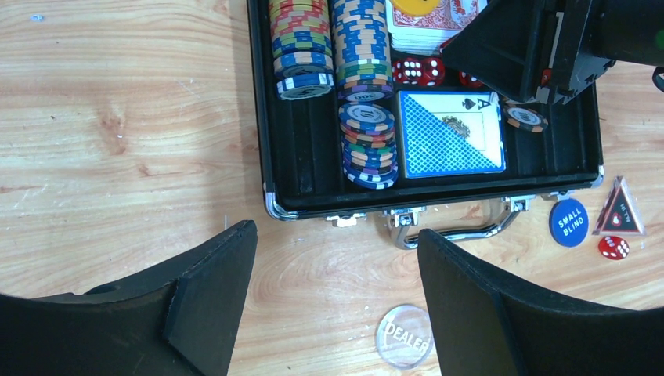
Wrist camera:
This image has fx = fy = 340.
deeper of the surface at column 455, row 133 and the surface at column 248, row 276 ... surface at column 455, row 133
deeper of the surface at column 330, row 104 and the surface at column 470, row 207 ... surface at column 470, row 207
the surface at column 330, row 104 to the surface at column 470, row 207 straight line (centimetres) ... 15
the surface at column 144, row 43 → the surface at column 248, row 276 length (centimetres) ... 19
